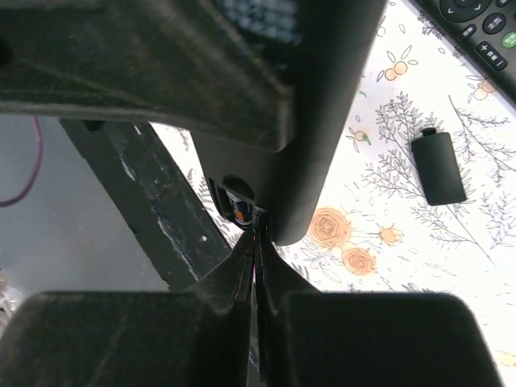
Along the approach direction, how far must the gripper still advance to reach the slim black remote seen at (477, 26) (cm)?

Looks like 13.5cm.

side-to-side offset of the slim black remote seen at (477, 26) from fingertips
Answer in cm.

Should be 14.3cm right.

